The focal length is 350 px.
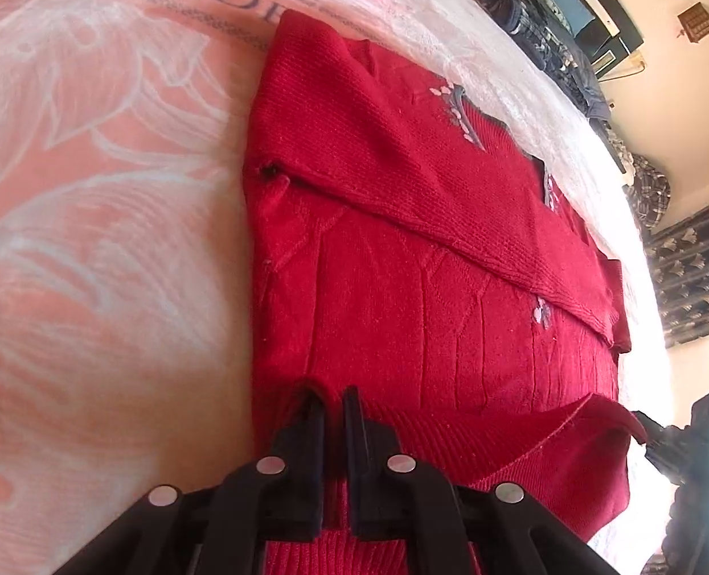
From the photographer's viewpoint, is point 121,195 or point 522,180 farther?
point 522,180

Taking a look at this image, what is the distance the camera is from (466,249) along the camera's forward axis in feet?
0.668

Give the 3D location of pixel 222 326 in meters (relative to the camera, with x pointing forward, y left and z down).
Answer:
(0.123, 0.049, 0.014)

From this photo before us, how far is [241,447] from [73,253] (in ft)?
0.314

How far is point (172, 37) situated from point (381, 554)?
0.289 metres

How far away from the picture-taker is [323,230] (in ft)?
0.512

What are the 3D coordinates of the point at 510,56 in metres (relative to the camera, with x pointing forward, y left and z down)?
(0.631, -0.375, -0.547)

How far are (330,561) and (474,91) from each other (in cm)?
44.5

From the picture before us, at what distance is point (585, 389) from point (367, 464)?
29.6 centimetres

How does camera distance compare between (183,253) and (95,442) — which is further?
(183,253)

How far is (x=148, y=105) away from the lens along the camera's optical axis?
0.134 meters

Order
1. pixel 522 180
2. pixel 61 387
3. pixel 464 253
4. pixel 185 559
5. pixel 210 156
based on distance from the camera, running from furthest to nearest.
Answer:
1. pixel 522 180
2. pixel 464 253
3. pixel 210 156
4. pixel 61 387
5. pixel 185 559

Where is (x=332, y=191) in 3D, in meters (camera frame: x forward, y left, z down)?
(0.164, 0.010, -0.046)

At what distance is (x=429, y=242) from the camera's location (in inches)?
7.70

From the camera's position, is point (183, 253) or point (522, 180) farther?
point (522, 180)

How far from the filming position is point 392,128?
199 millimetres

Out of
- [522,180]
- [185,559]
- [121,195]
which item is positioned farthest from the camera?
[522,180]

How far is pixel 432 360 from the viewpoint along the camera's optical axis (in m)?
0.164

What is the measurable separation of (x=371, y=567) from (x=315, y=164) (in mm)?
179

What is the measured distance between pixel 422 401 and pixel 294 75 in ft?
0.625

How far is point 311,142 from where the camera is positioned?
17.0 centimetres

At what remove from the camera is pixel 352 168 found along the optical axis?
0.592 ft

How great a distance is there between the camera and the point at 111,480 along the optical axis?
0.266 feet
